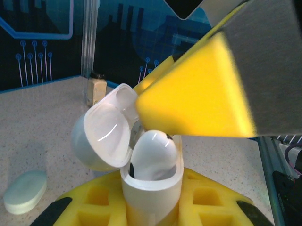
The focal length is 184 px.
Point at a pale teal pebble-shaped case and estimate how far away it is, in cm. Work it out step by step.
Location: (26, 191)
Edges: (13, 181), (39, 201)
Apparent span = √((39 − 13)² + (201 − 181)²) = 33 px
Real span ≈ 4.6 cm
Distance from the camera = focal length × real span / apparent span = 184 × 4.6 / 33 = 25.6 cm
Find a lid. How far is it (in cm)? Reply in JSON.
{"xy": [102, 134], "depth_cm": 5.8}
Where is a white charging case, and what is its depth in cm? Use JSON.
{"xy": [151, 188], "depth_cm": 5.3}
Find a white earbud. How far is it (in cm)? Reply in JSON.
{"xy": [153, 155], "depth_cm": 5.8}
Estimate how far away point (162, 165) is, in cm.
5.7
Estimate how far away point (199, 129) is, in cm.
6.1
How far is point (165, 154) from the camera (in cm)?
5.7
